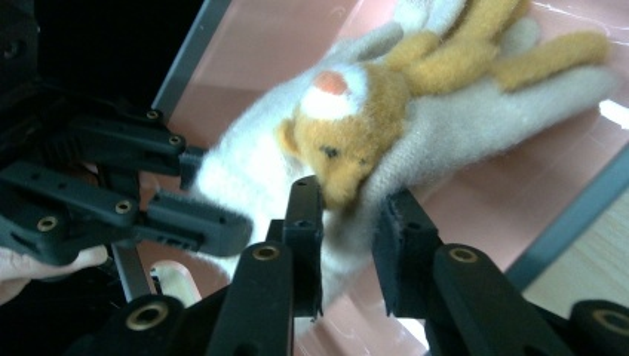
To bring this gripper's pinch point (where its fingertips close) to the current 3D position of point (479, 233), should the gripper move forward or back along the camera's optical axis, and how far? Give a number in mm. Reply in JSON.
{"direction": "forward", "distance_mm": 39}

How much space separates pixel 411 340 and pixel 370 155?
0.12 meters

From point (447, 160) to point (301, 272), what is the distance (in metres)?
0.07

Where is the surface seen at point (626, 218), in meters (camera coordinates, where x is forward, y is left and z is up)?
(0.123, -0.120, -0.016)

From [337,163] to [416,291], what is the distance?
0.04 m

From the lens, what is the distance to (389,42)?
141mm

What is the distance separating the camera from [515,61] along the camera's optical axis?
0.10 meters

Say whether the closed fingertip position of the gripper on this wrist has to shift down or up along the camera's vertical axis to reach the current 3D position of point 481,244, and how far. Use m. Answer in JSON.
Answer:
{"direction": "down", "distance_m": 0.024}

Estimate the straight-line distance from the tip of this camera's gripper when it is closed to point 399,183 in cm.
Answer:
2.7

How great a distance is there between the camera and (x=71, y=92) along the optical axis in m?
0.15

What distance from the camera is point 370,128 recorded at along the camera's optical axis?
0.291 feet

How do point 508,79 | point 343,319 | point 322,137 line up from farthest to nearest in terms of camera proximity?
point 343,319 > point 508,79 > point 322,137

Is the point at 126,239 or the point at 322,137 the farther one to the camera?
the point at 126,239

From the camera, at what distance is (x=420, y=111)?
0.11 m

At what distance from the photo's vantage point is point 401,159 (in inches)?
3.54

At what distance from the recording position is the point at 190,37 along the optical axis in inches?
7.02

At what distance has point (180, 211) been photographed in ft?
0.41

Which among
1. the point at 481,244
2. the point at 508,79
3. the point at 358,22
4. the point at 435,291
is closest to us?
the point at 435,291

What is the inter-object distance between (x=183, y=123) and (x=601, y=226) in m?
0.22

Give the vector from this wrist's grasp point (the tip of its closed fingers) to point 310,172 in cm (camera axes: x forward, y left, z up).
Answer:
(0.6, 1.0, 0.8)

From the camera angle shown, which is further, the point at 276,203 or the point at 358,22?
the point at 358,22

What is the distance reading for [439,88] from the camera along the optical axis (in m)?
0.12

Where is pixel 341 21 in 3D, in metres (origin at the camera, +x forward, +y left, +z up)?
(0.222, -0.019, 0.108)

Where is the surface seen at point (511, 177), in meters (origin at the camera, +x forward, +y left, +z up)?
(0.148, -0.091, 0.000)

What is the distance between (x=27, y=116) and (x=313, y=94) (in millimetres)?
130

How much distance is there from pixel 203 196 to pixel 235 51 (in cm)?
10.0

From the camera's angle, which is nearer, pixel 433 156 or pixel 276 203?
pixel 433 156
